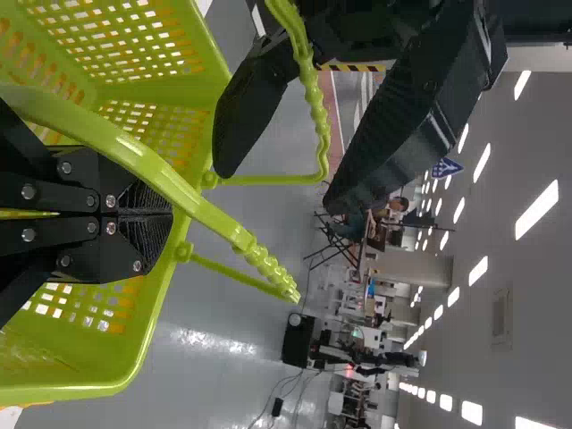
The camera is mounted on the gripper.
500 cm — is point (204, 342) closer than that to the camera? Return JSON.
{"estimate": true}
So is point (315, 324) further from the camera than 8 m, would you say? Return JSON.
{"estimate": false}
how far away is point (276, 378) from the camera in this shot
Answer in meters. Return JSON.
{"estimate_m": 4.120}
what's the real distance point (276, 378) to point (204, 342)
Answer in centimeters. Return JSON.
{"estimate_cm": 212.3}
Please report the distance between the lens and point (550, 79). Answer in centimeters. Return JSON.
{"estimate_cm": 438.4}
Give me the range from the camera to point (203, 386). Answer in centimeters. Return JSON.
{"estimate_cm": 241.1}
